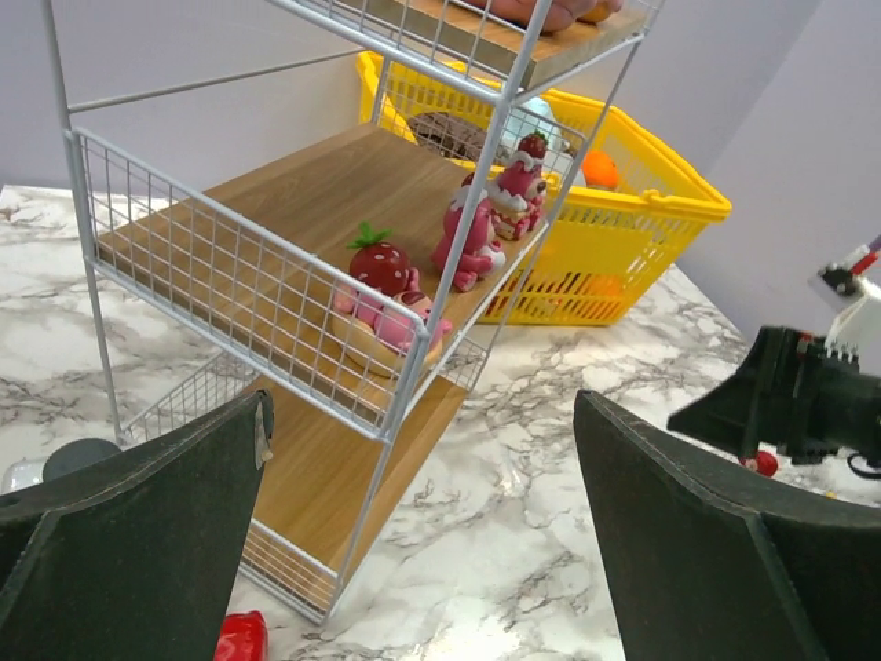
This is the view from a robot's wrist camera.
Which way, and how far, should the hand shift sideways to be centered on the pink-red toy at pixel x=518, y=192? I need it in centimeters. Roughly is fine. right by 6 cm
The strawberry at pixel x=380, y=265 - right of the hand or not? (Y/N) N
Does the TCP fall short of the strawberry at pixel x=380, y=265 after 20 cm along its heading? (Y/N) N
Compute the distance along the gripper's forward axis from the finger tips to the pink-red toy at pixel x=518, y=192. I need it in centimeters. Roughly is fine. 26 cm
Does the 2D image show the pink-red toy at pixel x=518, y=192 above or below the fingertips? above
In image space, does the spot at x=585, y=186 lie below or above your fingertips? above
